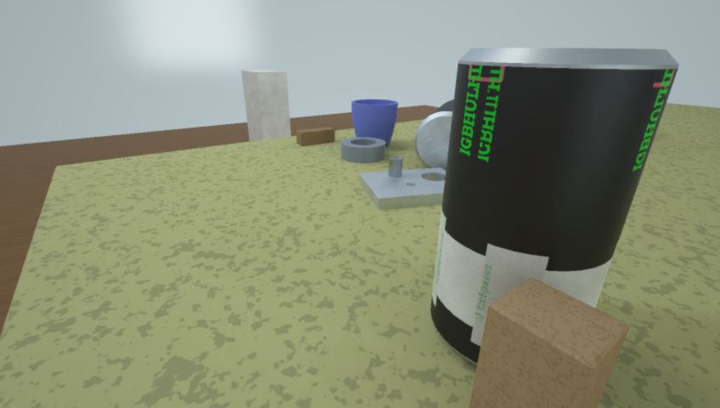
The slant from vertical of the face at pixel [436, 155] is 0°.
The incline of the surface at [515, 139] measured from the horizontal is 90°.
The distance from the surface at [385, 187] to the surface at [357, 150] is 0.111 m.
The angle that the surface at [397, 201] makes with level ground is 90°.
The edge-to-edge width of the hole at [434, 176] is 0.025 m.
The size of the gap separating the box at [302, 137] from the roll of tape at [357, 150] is 0.060 m.
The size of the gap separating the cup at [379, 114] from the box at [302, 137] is 0.032 m.
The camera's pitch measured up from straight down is 67°.
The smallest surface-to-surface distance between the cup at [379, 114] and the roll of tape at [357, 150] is 0.006 m.
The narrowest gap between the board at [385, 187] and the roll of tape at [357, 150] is 0.063 m.
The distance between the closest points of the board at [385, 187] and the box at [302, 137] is 0.164 m.
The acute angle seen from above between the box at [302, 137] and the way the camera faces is 57°.
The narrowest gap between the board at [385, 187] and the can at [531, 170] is 0.111 m.
